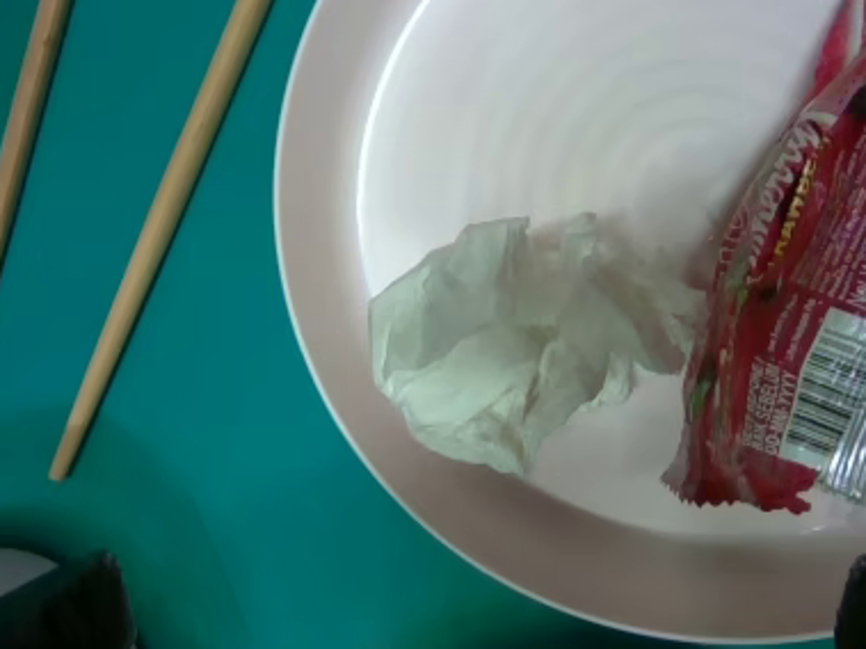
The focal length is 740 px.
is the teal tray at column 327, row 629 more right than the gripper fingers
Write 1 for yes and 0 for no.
0
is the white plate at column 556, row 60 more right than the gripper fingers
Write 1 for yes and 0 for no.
1
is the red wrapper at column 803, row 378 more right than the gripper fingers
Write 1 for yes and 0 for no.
1
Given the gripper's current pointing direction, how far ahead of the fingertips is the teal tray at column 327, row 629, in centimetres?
7.4 cm
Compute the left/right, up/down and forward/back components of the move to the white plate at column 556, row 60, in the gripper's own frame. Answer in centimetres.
1.7 cm right; 5.5 cm up; 11.0 cm forward
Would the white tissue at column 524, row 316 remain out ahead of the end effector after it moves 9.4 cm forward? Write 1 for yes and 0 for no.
0
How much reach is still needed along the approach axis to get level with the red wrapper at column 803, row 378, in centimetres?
5.9 cm
